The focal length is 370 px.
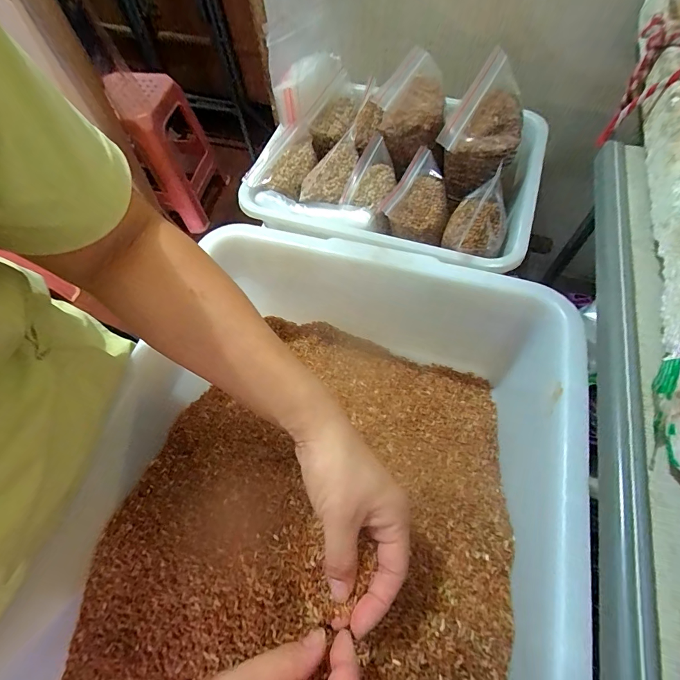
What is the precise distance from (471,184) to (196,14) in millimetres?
1416

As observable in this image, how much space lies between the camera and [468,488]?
368 millimetres

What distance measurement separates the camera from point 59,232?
8.33 inches

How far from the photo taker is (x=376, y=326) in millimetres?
511

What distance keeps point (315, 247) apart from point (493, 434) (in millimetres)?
305

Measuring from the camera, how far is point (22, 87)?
17.8 centimetres

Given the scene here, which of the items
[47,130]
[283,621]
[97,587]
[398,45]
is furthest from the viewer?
[398,45]

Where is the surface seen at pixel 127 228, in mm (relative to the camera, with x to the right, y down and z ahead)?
(-147, -77, 258)

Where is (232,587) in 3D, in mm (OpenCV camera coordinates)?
(-77, 179, 270)

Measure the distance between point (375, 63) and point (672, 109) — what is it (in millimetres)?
547

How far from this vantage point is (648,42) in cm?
37.3

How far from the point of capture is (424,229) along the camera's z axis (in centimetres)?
50.8

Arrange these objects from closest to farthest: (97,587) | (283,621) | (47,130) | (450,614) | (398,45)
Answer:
(47,130)
(283,621)
(450,614)
(97,587)
(398,45)

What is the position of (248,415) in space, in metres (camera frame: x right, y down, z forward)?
(-0.102, 0.084, 0.414)

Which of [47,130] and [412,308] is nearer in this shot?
[47,130]

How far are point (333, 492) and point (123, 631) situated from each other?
25.0 centimetres

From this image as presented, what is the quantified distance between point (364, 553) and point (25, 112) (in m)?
0.316

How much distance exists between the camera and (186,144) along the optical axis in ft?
4.624

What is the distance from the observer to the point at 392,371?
49.5 centimetres

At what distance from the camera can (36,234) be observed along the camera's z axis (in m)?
0.207

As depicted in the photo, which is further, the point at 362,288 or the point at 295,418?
the point at 362,288

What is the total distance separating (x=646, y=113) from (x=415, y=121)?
25.8cm

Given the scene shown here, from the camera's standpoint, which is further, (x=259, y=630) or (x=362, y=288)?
(x=362, y=288)
